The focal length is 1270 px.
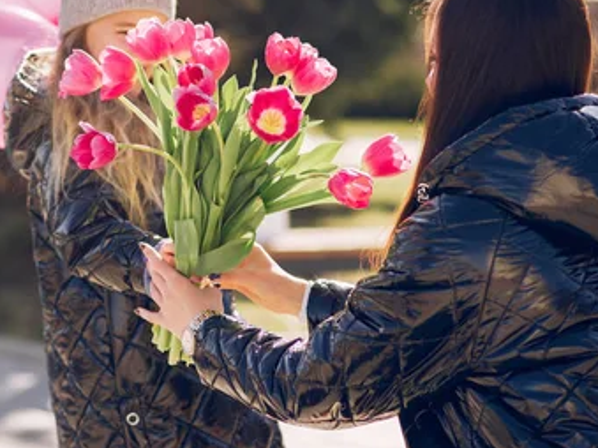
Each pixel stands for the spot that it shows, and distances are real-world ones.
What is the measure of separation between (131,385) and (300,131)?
2.84ft

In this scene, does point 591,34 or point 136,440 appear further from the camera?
point 136,440

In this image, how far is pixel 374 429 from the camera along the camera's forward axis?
20.6 ft

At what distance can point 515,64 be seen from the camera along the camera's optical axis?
6.87ft

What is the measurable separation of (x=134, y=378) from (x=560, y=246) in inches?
51.5

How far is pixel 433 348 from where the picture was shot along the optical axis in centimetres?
201

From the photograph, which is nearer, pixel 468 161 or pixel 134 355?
pixel 468 161

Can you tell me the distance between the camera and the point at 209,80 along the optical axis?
231 centimetres

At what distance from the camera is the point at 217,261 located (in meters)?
2.44

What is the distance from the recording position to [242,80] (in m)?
13.3

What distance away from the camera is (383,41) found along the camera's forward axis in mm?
15766

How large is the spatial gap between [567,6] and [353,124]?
101 ft

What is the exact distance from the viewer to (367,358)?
2031 millimetres

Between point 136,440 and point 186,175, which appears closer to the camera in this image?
point 186,175

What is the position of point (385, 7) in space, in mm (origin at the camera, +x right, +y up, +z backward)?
(1058, 2652, -15662)

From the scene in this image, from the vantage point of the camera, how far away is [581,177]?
1.99 meters

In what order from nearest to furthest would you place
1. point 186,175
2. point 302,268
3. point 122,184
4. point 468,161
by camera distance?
1. point 468,161
2. point 186,175
3. point 122,184
4. point 302,268

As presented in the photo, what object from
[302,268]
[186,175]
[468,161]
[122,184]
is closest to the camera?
[468,161]

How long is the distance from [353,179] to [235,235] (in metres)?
0.26

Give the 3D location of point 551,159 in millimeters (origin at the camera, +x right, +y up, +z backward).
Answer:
(389, 100, -1991)

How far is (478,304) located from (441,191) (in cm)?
19

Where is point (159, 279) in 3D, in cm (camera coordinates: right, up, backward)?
(-27, -11, -248)

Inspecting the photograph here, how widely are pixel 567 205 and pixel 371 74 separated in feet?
46.3
